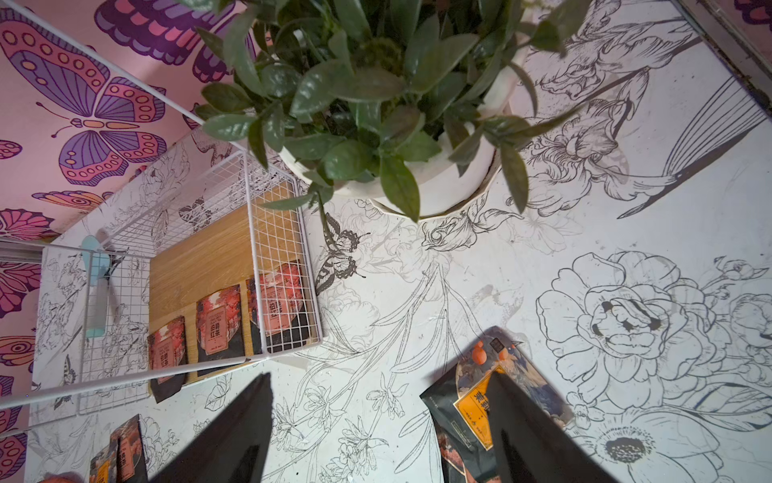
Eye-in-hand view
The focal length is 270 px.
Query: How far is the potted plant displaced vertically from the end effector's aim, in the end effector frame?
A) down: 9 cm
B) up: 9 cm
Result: B)
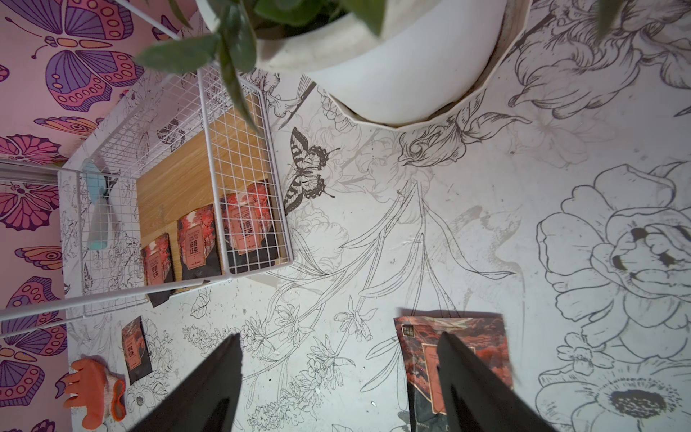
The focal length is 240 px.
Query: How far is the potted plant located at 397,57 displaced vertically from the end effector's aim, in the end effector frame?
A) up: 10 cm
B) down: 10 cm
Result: A)
